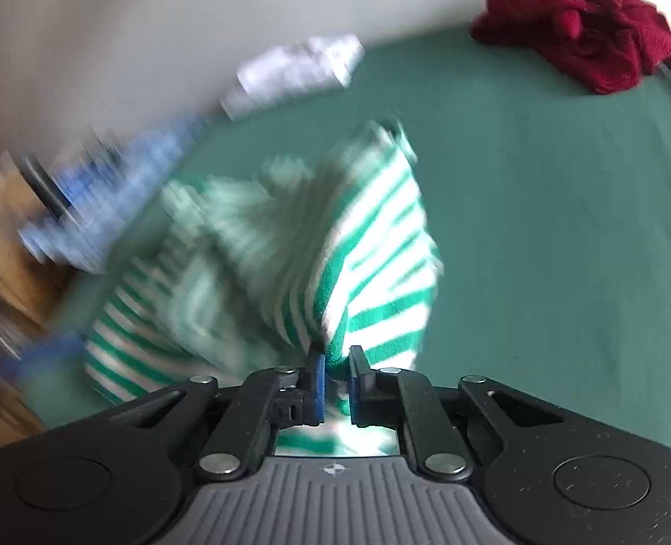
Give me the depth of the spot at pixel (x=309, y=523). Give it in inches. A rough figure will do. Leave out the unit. 2
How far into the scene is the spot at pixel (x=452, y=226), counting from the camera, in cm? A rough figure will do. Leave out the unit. 30
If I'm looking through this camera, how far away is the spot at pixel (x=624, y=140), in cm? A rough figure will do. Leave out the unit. 28
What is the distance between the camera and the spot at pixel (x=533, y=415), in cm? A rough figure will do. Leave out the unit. 7
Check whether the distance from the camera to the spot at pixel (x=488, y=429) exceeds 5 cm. yes
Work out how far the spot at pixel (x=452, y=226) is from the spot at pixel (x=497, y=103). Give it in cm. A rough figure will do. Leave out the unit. 21
